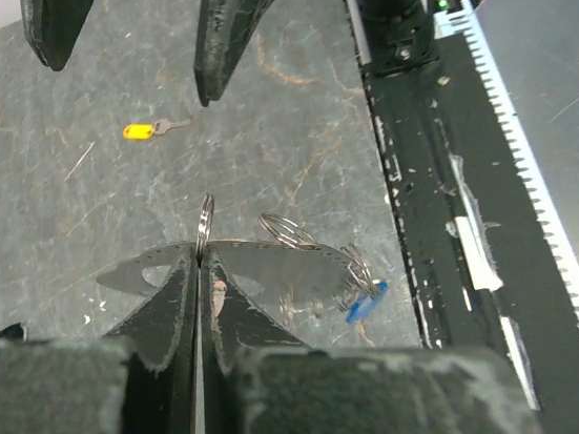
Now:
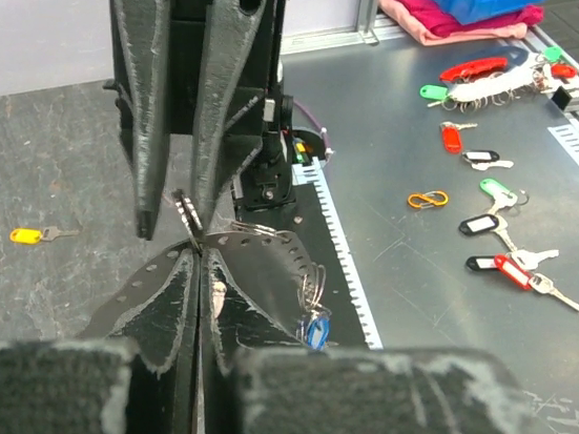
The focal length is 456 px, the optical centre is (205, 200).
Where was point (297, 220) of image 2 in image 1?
[443, 81]
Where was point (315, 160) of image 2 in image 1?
[466, 3]
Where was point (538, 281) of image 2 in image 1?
out of view
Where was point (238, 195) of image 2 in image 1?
[365, 61]
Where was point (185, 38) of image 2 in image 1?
out of view
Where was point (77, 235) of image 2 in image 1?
[188, 126]
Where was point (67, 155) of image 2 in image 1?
[169, 41]
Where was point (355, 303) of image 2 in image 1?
[523, 175]
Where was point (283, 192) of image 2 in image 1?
[422, 49]
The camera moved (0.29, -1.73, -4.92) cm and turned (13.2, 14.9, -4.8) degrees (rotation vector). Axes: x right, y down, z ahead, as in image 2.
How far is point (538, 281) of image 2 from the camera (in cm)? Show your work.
In image 1: out of view, so can't triangulate
Estimated depth ≈ 50.7 cm
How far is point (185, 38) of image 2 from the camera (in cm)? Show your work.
In image 1: out of view, so can't triangulate
Estimated depth ≈ 17.0 cm
